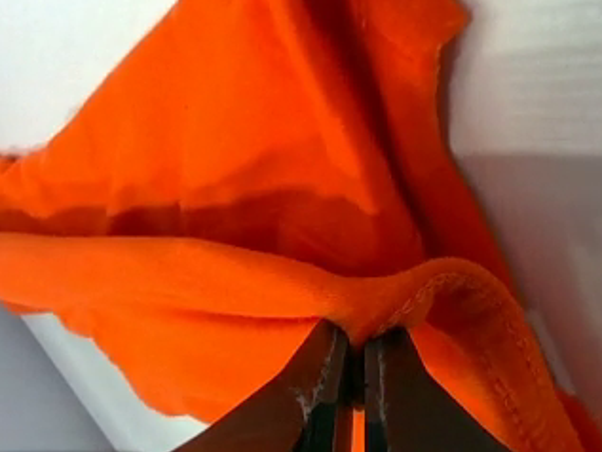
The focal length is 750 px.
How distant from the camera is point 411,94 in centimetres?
14.9

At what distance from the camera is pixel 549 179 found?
0.14 m

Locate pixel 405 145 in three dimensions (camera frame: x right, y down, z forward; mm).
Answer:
(22, -17, 157)

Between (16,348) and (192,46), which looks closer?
(192,46)

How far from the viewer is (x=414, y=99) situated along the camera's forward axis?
14.9 cm

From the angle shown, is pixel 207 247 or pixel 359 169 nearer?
pixel 359 169

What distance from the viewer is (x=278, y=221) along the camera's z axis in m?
0.20

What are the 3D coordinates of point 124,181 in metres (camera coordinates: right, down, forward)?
(-0.065, -0.017, 0.291)

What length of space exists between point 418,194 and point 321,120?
0.03 metres

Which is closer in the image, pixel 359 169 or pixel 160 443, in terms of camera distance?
pixel 359 169

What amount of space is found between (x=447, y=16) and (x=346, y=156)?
0.04 meters

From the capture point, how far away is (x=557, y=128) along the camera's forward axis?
135 mm

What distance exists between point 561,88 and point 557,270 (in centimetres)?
4.4

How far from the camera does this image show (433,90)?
14.6 cm

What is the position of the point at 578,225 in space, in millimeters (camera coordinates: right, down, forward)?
(55, 0, 144)

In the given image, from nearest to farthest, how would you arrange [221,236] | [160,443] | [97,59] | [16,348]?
1. [221,236]
2. [97,59]
3. [160,443]
4. [16,348]

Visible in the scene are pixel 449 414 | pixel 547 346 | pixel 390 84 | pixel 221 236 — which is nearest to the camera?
pixel 449 414

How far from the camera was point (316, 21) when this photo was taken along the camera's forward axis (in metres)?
0.15

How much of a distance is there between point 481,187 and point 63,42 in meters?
0.20

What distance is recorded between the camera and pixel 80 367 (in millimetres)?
790

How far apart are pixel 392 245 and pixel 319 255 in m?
0.03

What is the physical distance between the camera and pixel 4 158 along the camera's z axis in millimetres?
482

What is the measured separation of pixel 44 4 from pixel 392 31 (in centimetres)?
19.5
